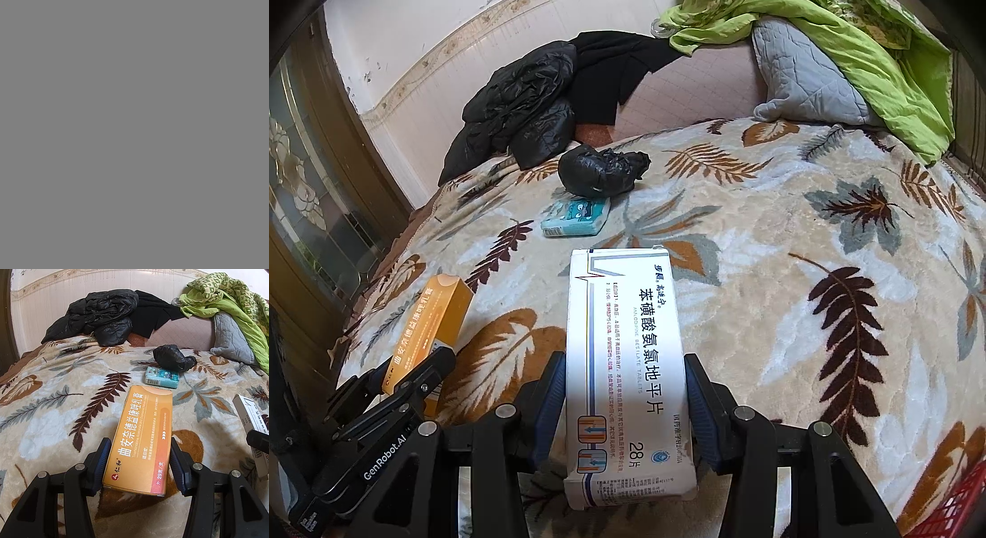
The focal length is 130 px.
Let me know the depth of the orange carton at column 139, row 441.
Its depth is about 10.1 cm.

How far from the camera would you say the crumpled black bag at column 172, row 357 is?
28.2 cm.

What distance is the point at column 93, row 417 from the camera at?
Close to 21.0 cm.

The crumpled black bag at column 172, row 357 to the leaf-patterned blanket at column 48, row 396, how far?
I get 29.1 cm.

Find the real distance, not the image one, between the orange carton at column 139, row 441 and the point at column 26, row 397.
Just about 31.6 cm.

